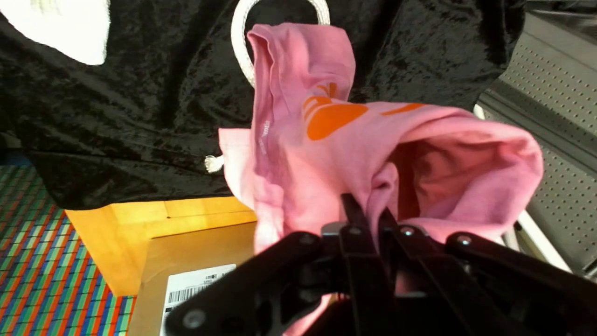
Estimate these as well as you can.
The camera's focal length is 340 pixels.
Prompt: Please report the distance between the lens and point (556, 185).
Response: 93.7 cm

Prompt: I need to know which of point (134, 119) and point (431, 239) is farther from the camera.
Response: point (134, 119)

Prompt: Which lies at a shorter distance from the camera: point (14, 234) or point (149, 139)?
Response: point (149, 139)

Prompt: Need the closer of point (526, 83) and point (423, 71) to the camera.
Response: point (423, 71)

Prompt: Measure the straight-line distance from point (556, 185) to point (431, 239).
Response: 104.2 cm

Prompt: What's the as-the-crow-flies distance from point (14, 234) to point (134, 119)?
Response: 96.2 cm

